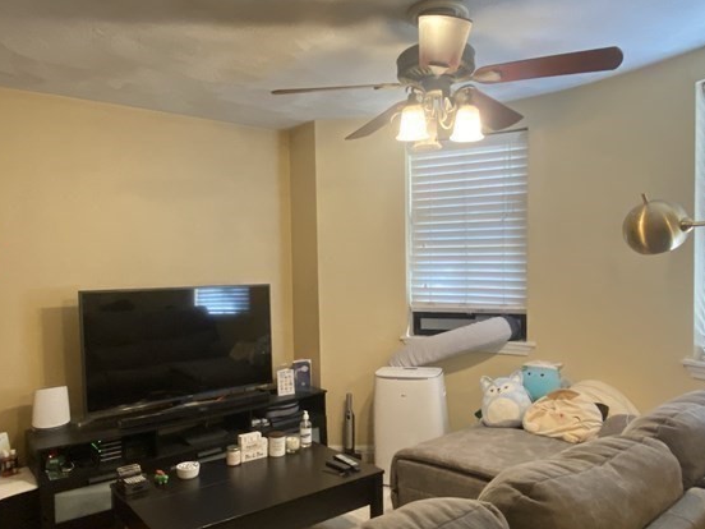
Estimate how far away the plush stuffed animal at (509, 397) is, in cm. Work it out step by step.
Opposite edges: (511, 374), (511, 427)
Physical size ≈ 29.3 cm
Size in the image = 427 − 374 = 53 px
Focal length ≈ 580 px
Distance from the camera = focal length × physical size ÷ size in the image = 580 × 29.3 ÷ 53 = 320.6 cm
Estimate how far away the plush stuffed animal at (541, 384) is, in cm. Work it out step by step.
Opposite edges: (521, 380), (562, 380)
Physical size ≈ 23.8 cm
Size in the image = 562 − 521 = 41 px
Distance from the camera = focal length × physical size ÷ size in the image = 580 × 23.8 ÷ 41 = 336.7 cm
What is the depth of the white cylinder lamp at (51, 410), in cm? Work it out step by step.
Opposite edges: (51, 387), (51, 429)
Physical size ≈ 22.1 cm
Size in the image = 429 − 387 = 42 px
Distance from the camera = focal length × physical size ÷ size in the image = 580 × 22.1 ÷ 42 = 305.2 cm
